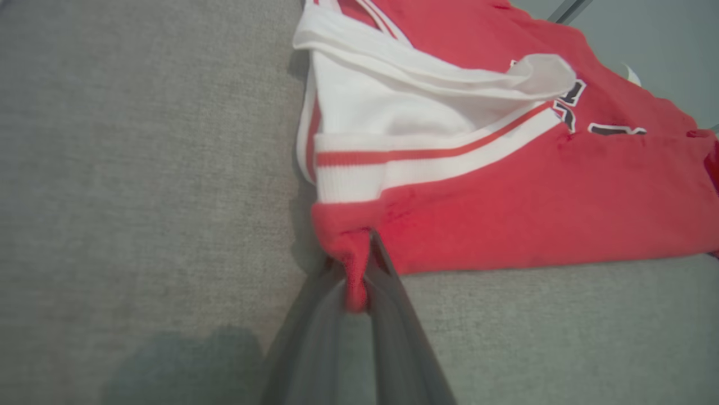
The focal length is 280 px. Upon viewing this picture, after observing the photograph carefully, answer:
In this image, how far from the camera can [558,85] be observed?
129mm

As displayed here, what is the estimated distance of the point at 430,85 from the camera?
0.399 ft

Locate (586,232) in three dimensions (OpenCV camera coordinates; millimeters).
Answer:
(124, 8, 147)

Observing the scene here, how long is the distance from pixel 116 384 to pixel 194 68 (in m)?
0.109

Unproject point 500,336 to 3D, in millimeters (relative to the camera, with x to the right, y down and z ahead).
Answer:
(61, 52, 118)

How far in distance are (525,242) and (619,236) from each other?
7.9 centimetres

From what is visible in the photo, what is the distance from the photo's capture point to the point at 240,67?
0.114m

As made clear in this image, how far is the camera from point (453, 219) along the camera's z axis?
0.118 meters

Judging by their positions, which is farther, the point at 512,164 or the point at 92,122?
the point at 512,164

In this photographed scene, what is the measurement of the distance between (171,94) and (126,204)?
45mm

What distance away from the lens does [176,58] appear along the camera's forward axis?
105 mm

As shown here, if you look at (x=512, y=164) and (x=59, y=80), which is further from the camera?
(x=512, y=164)

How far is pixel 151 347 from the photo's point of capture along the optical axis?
0.242 ft

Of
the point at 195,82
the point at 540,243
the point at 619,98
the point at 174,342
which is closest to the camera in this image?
the point at 174,342

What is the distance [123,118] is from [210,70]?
0.122 ft

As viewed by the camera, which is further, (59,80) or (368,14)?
(368,14)

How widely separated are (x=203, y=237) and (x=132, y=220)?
0.020m

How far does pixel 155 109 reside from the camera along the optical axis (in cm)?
9.5

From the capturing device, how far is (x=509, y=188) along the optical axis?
0.135 meters

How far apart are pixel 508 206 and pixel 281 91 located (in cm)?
11.6

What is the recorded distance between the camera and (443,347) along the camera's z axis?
0.350 ft

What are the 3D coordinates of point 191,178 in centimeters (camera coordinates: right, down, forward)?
(-5.6, -1.3, 9.1)

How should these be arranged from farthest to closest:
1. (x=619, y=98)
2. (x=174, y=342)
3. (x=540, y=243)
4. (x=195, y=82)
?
(x=619, y=98) > (x=540, y=243) > (x=195, y=82) > (x=174, y=342)
